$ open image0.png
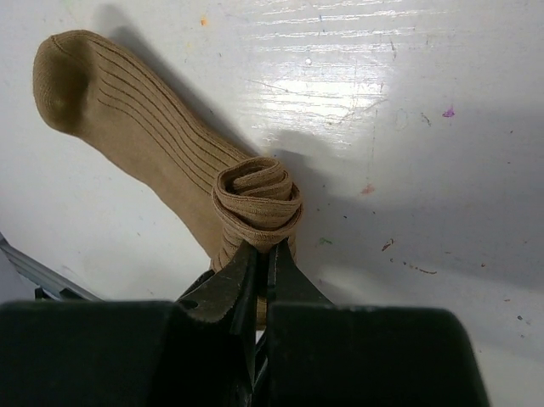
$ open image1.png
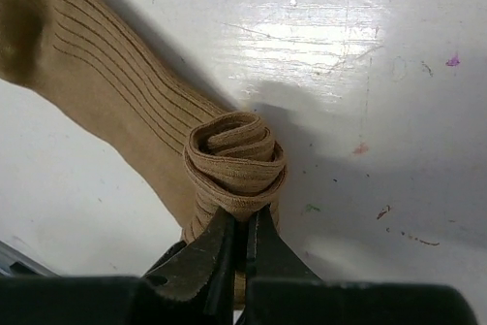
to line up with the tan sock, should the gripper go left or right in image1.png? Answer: Left.
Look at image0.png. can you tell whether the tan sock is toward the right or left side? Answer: Left.
